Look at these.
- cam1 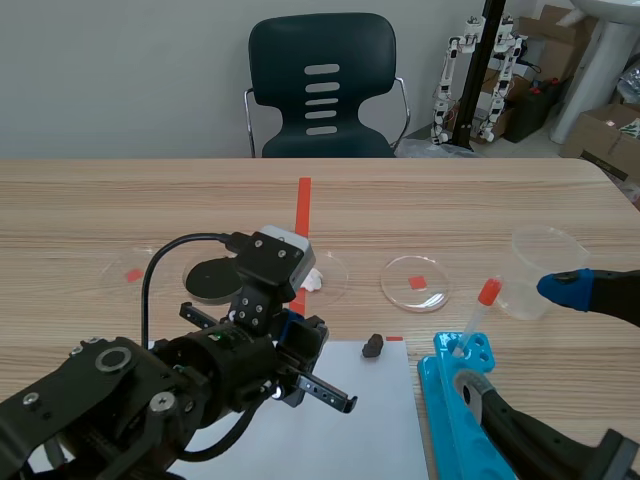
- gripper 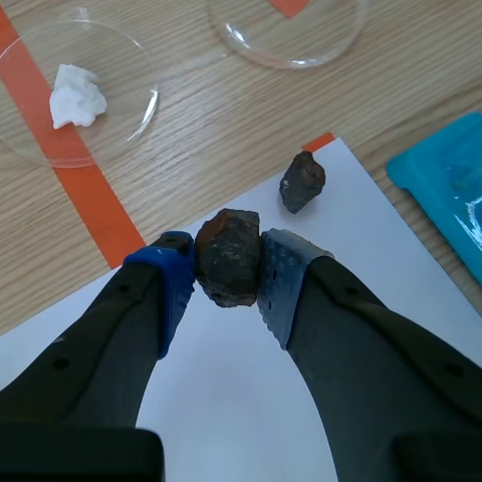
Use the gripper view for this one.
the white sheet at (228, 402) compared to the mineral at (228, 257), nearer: The mineral
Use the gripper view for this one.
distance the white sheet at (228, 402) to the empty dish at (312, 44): 19.8 cm
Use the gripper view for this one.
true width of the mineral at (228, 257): 2.0 cm
